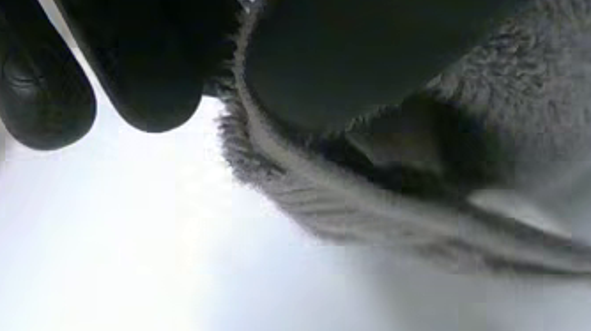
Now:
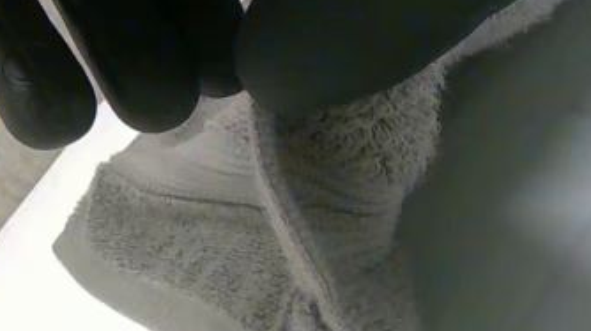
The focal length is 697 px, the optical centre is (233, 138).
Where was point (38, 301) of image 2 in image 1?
out of view
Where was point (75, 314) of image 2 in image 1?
out of view
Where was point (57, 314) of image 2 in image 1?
out of view
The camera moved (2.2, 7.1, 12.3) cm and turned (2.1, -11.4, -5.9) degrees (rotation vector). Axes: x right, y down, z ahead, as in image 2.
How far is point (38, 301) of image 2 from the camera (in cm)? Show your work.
Match in image 1: out of view, so can't triangulate
Estimated depth ≈ 45.0 cm
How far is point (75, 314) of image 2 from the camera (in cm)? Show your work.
Match in image 1: out of view, so can't triangulate
Estimated depth ≈ 38.8 cm
